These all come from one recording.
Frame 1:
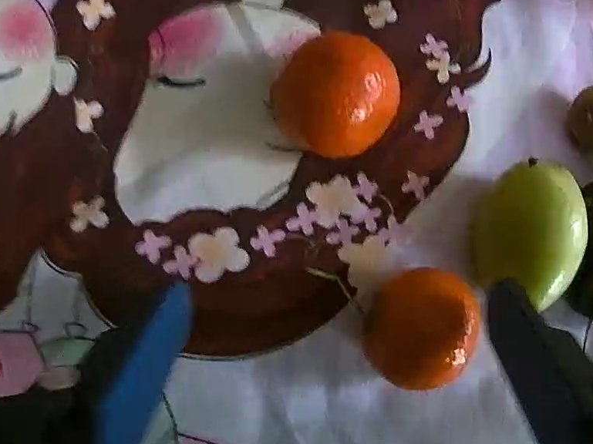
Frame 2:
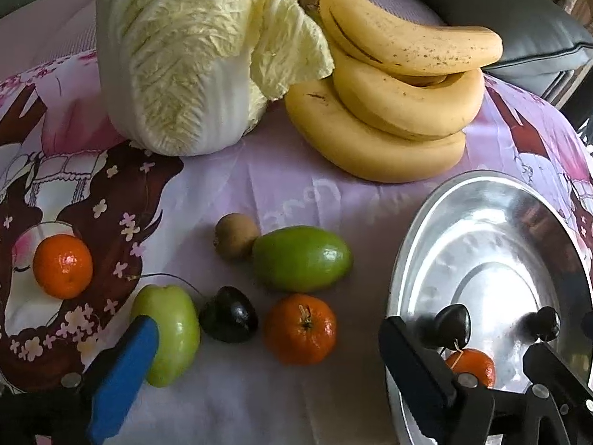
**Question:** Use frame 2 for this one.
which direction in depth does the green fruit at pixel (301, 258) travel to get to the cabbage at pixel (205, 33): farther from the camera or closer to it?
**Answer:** closer

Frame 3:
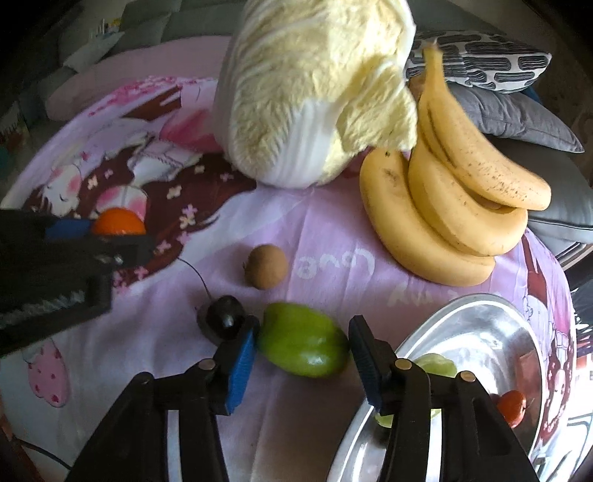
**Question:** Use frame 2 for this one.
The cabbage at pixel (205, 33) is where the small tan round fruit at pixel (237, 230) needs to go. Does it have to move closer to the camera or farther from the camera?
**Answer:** closer

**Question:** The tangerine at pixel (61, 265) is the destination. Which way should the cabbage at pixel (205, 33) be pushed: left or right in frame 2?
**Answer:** left

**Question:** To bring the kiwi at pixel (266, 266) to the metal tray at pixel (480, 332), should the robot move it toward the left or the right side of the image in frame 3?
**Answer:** right

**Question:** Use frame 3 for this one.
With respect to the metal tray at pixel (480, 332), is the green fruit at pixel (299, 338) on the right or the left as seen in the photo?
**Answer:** left

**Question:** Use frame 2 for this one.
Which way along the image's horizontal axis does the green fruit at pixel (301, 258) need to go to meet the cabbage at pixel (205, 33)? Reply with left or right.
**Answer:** left

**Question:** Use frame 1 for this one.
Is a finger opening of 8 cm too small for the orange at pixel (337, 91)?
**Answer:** Nope

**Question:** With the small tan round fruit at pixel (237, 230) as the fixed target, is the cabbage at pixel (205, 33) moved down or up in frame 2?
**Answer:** down

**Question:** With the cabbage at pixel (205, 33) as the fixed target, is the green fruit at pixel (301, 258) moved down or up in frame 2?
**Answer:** up

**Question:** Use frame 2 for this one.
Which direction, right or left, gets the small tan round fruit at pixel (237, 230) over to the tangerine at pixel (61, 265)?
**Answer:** left

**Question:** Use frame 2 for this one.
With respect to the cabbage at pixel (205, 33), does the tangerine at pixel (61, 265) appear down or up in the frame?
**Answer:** down

